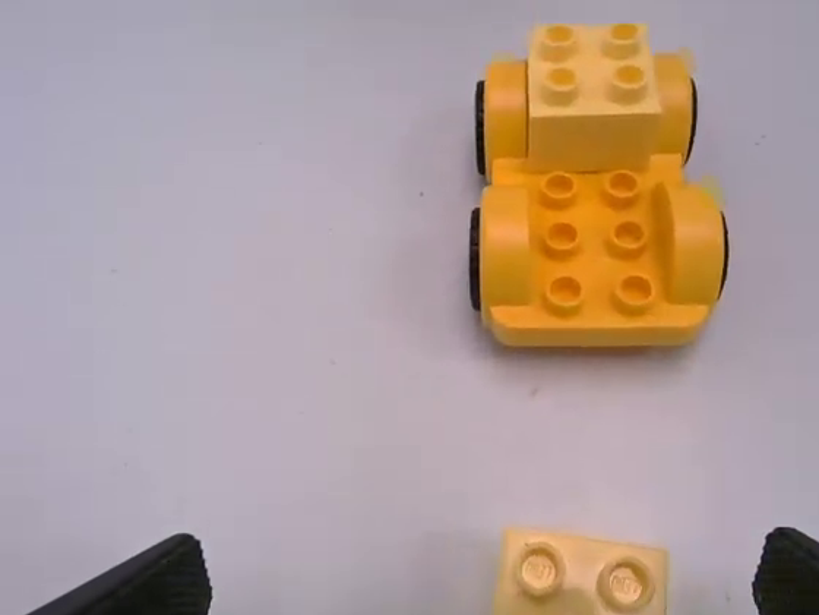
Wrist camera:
The horizontal offset in the image from the tool tip to the yellow studded block at (x=579, y=604) is 2 cm to the right.
